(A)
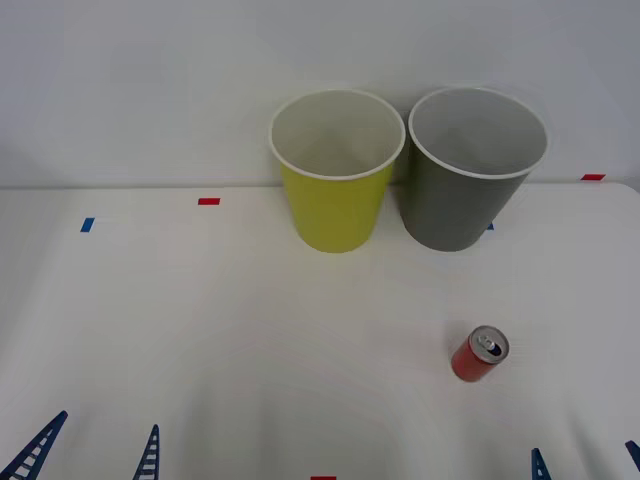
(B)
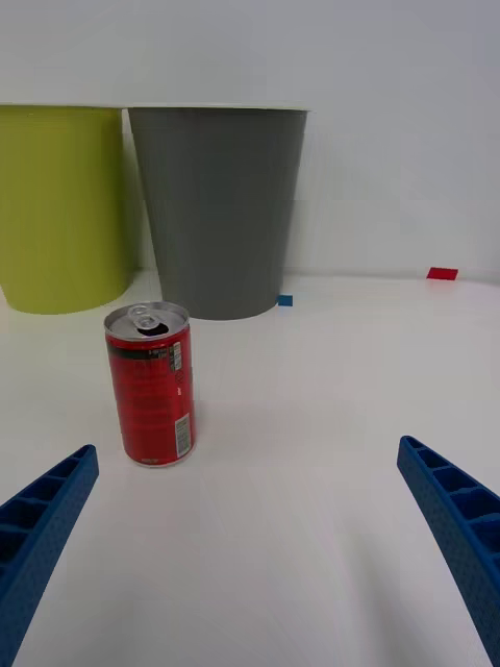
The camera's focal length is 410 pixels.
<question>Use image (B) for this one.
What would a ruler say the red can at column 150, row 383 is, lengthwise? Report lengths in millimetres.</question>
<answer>110 mm</answer>
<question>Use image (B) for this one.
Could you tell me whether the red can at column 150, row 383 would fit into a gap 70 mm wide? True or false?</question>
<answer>True</answer>
